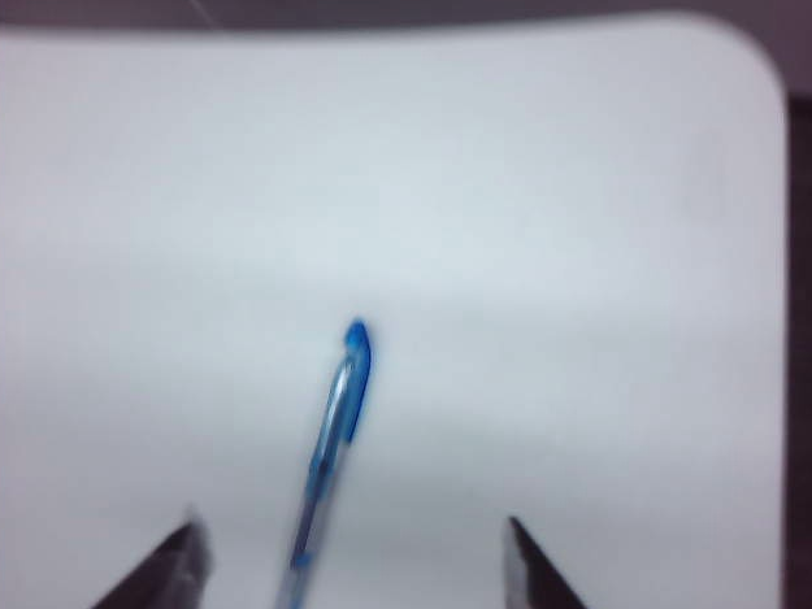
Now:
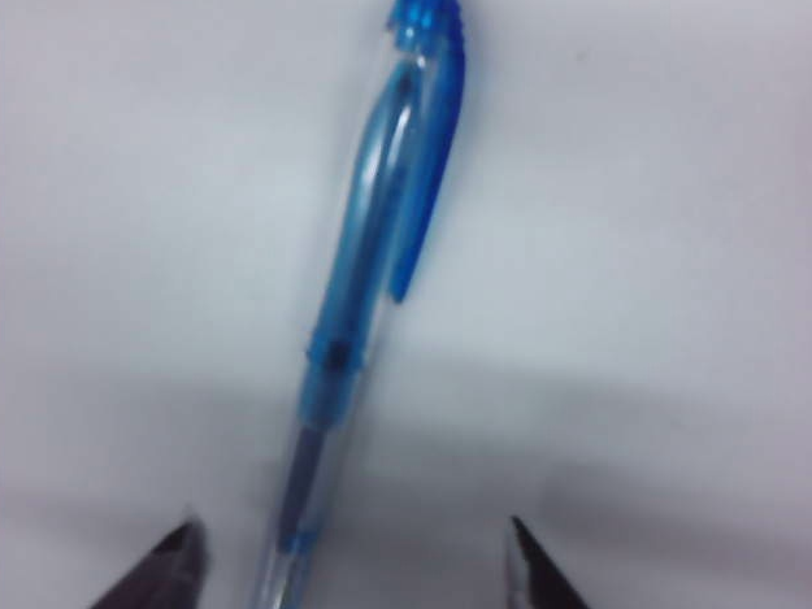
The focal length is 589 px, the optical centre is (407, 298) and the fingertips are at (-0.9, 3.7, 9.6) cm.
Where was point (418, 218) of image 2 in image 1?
[358, 406]
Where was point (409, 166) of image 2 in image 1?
[351, 390]
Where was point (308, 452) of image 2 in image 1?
[309, 511]
